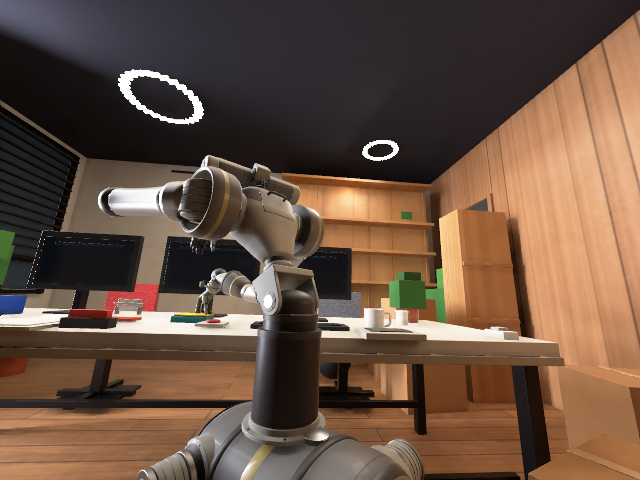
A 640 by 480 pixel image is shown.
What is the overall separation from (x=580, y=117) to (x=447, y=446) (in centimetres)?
282.3

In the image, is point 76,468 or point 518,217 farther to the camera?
point 518,217

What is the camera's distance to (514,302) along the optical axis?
8.386 feet

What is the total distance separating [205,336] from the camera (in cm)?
86.6

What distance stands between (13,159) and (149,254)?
1849mm

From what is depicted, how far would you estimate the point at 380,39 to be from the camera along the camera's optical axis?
2132 millimetres

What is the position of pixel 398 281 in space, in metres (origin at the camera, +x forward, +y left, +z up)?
(1.684, -0.516, -0.273)

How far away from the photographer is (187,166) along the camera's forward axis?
14.332 ft

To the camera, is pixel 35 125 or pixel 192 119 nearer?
pixel 192 119

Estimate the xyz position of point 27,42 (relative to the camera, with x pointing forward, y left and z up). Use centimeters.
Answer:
(227.2, 259.2, 175.0)

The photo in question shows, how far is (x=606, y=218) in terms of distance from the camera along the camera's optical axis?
1981 mm

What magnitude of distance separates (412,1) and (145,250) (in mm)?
4440

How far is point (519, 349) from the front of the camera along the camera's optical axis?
960 millimetres

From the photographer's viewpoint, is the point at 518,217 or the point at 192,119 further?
the point at 192,119

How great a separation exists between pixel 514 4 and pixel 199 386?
4.091 metres

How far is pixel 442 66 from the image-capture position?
2355 millimetres

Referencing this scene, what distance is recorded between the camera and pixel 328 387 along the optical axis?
2.410 meters

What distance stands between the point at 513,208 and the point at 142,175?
533.9 centimetres

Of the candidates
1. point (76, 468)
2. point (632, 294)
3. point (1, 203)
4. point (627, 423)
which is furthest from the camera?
point (1, 203)

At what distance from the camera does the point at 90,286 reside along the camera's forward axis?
1.486 meters

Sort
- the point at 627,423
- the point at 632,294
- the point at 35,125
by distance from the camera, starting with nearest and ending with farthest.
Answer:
the point at 627,423 < the point at 632,294 < the point at 35,125

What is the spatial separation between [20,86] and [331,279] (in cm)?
399.5

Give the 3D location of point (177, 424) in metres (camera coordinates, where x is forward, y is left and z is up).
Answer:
(1.749, 0.972, -1.259)
